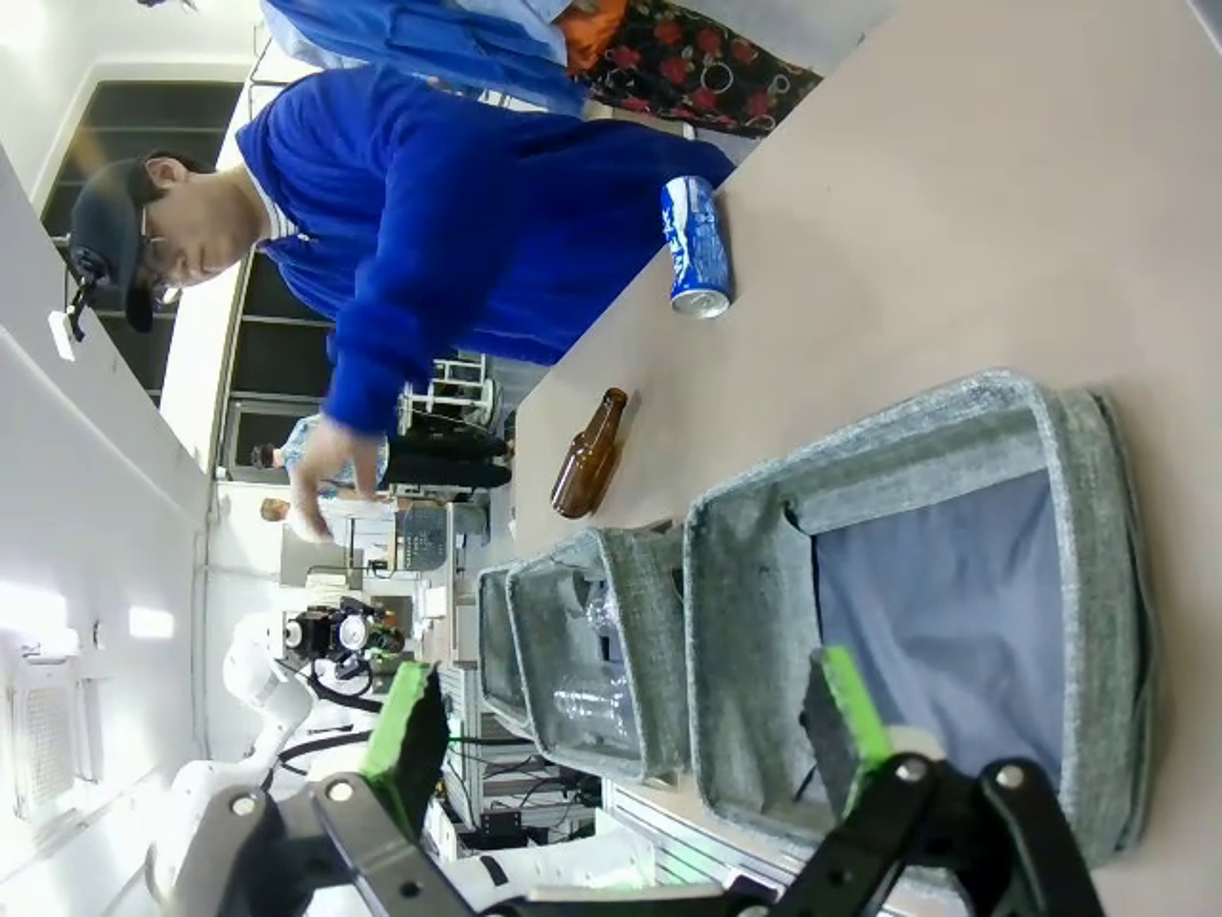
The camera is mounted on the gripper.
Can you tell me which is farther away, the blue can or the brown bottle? The brown bottle is the more distant one.
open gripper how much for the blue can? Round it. 5 cm wide.
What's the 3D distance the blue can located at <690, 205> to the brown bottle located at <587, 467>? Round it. Just about 34 cm.
